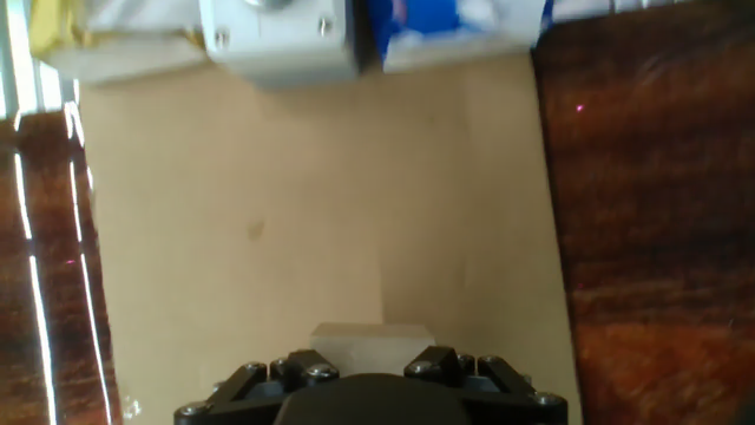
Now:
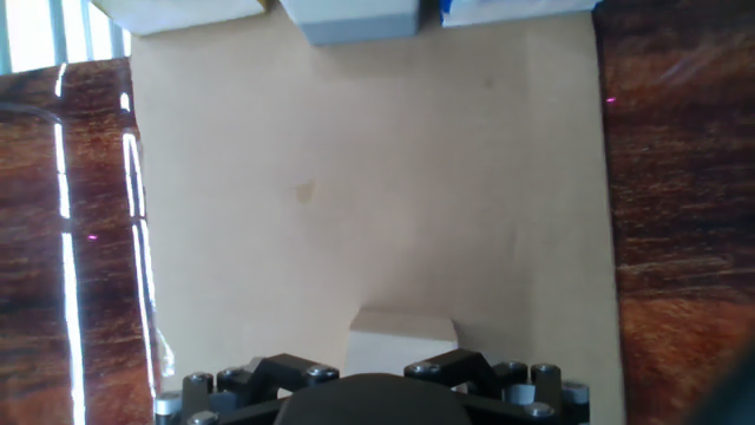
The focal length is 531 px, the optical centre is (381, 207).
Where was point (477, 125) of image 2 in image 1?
[421, 160]
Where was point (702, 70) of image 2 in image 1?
[643, 97]
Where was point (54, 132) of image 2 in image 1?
[12, 182]
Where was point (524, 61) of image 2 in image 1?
[465, 96]
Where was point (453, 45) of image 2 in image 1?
[394, 83]
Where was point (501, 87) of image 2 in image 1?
[444, 122]
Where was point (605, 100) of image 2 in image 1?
[547, 134]
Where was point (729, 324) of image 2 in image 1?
[682, 349]
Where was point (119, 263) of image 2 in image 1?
[77, 305]
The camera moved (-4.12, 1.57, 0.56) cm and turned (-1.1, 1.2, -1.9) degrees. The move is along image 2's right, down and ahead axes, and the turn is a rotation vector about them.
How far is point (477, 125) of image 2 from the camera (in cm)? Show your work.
In image 1: (421, 160)
Lens distortion: small
With the camera's turn undone = (421, 160) rotated by (1.1, -1.2, 1.9) degrees = (412, 151)
Parallax in x = 412 - 477 = -65 px
Pixels from centre = 412 - 381 = 31 px
Depth = (focal length * move right - pixels from centre * move ahead) / parallax = (531 * (-4.12) - 31 * 0.56) / (-65) = (-2187.72 - 17.36) / (-65) = -2205.08 / (-65) = 33.9 cm
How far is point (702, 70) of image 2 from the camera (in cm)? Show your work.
In image 1: (643, 97)
Lens distortion: small
With the camera's turn undone = (643, 97) rotated by (1.1, -1.2, 1.9) degrees = (634, 96)
Parallax in x = 634 - 702 = -68 px
Pixels from centre = 634 - 381 = 253 px
Depth = (focal length * move right - pixels from centre * move ahead) / parallax = (531 * (-4.12) - 253 * 0.56) / (-68) = (-2187.72 - 141.68) / (-68) = -2329.4 / (-68) = 34.3 cm
